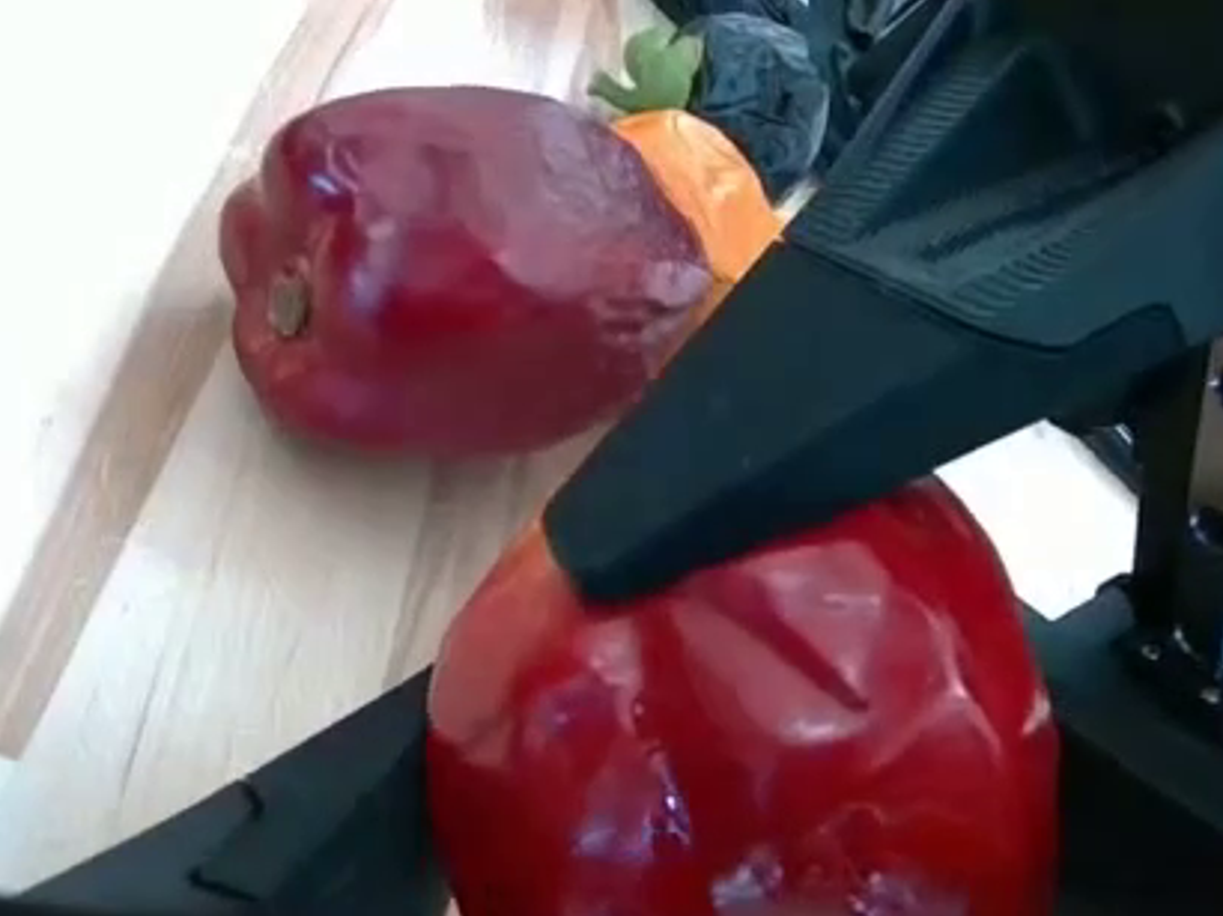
Where the red speckled fruit at (466,267) is the reference, is the bigger red fruit at (744,756) right or left of it in the photo?
right

Would the red speckled fruit at (466,267) be narrow enough to fit between fingers spread 100 millimeters apart?
yes

Does sliding the red speckled fruit at (466,267) across to the bigger red fruit at (744,756) bring it closer to the camera or take it farther from the camera?
closer

Quick one: in the image, is the red speckled fruit at (466,267) down or up from the bigger red fruit at (744,756)?
up

